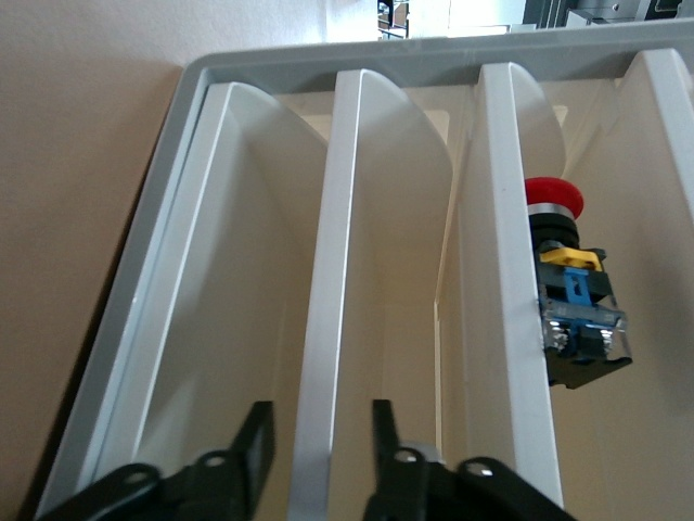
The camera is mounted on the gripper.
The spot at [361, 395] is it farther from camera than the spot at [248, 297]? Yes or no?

No.

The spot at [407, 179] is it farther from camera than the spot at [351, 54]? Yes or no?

Yes.

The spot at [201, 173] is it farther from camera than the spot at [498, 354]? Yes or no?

Yes.

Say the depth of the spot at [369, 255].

It's roughly 0.252 metres from the lens.

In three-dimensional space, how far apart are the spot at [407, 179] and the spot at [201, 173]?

Looks like 0.118 metres.

